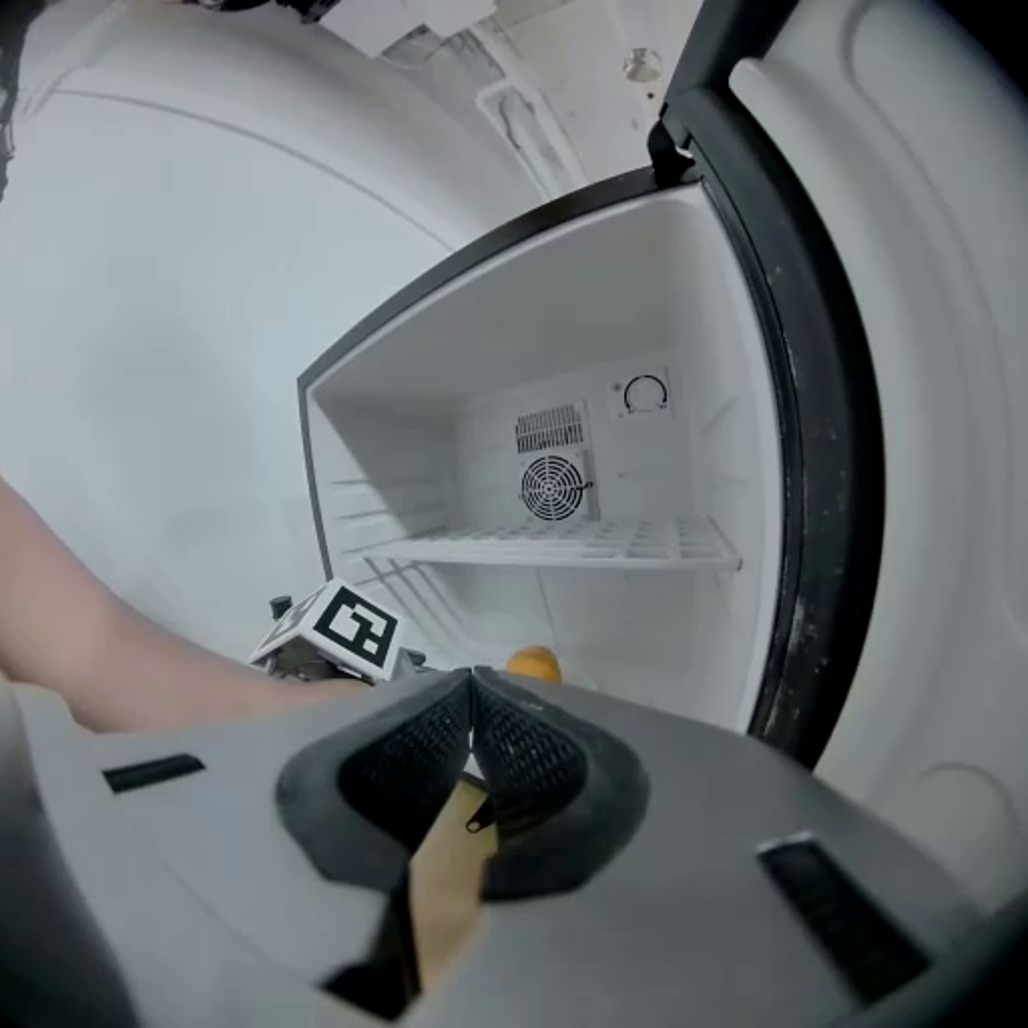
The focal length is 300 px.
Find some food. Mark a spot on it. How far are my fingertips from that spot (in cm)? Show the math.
Where the fingertips would meet: pixel (460, 656), depth ≈ 10.7 cm
Food: pixel (531, 661), depth ≈ 30.1 cm
Forward = object depth - fingertip depth = 30.1 - 10.7 = 19.4 cm
Right of the fingertips ≈ 6.3 cm
Down from the fingertips ≈ 10.4 cm
Straight-line distance = sqrt(forward^2 + right^2 + down^2) = sqrt(19.4^2 + 6.3^2 + 10.4^2) = 22.9 cm
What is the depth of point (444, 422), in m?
0.415
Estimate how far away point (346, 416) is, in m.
0.313
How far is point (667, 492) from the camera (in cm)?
28.0
